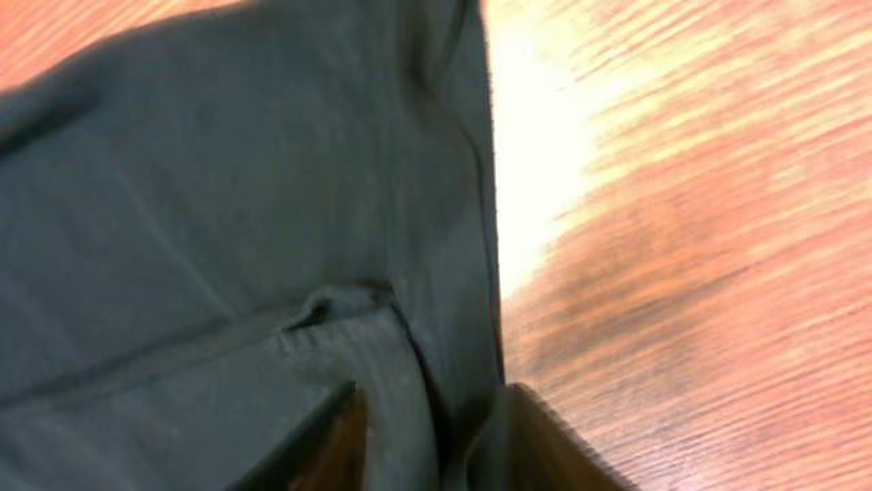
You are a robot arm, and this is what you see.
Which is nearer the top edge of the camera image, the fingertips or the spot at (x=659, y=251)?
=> The spot at (x=659, y=251) is closer to the top edge than the fingertips.
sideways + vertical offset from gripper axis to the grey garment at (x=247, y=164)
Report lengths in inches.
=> Left by 3 inches, then up by 1 inch.
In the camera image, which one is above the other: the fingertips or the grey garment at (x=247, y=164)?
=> The grey garment at (x=247, y=164) appears above the fingertips in the camera image.
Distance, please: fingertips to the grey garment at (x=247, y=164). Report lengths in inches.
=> 5 inches.
